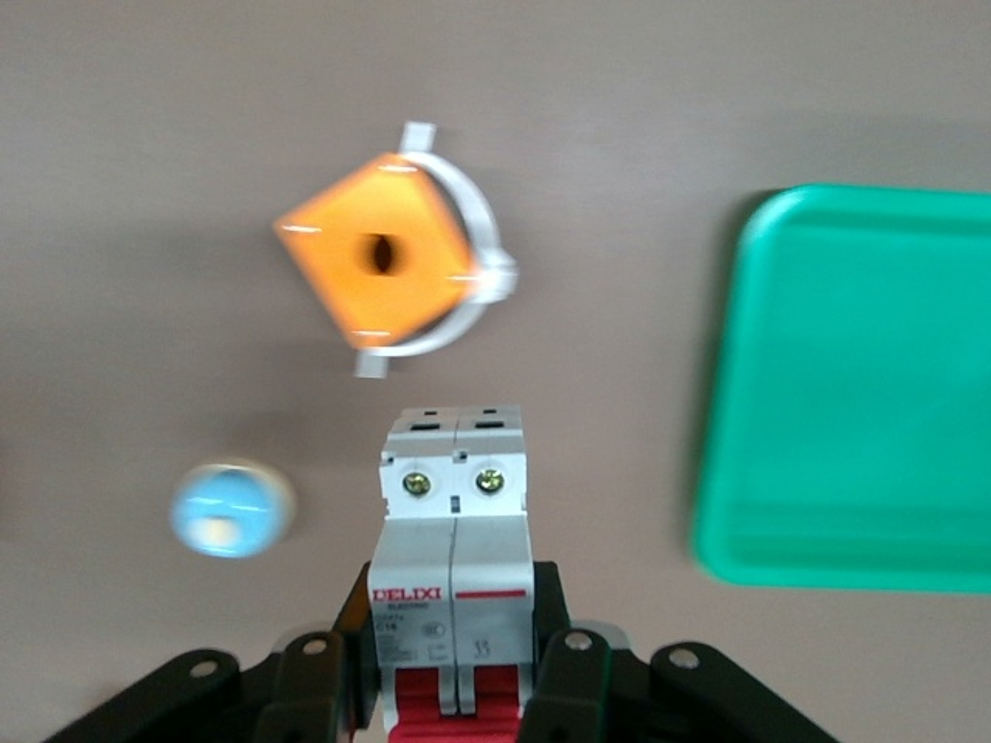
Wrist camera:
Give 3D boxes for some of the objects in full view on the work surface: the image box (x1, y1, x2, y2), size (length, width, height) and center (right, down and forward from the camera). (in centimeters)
1. orange and white part: [274, 122, 517, 378], [12.3, 10.9, 6.4], [-5.7, -6.0, 33.7] cm
2. blue round cap: [172, 464, 294, 559], [6.9, 5.0, 4.1], [-16.8, 8.6, 38.6] cm

